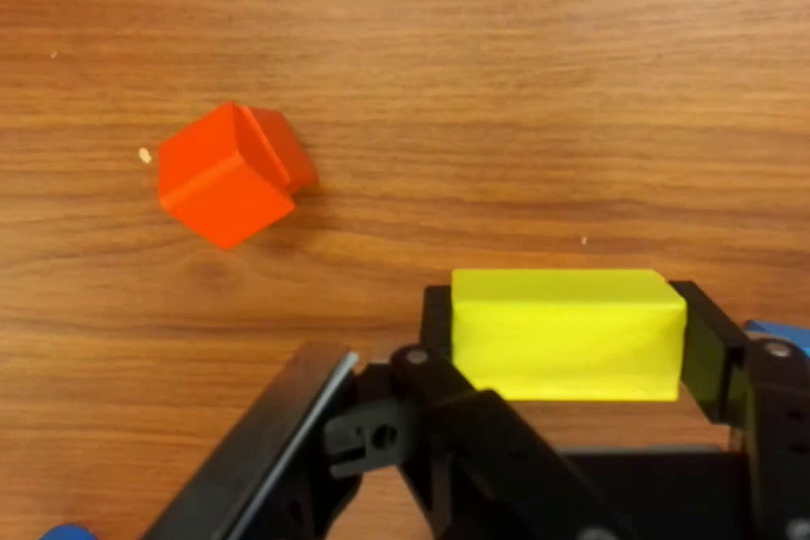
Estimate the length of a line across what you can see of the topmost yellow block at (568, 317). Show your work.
Physical span ≈ 3.8 cm
Edge pixels: (568, 401), (569, 270)
Apparent span = sqrt((569 - 568)^2 + (401 - 270)^2) = 131 px
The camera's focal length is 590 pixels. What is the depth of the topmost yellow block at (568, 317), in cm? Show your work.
Depth = focal length * physical span / apparent span = 590 * 3.8 / 131 = 17.1 cm
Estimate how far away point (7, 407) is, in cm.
25.0
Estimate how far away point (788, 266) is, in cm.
21.5
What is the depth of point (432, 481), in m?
0.105
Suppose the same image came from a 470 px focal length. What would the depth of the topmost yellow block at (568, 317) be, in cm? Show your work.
Depth = focal length * physical span / apparent span = 470 * 3.8 / 131 = 13.6 cm
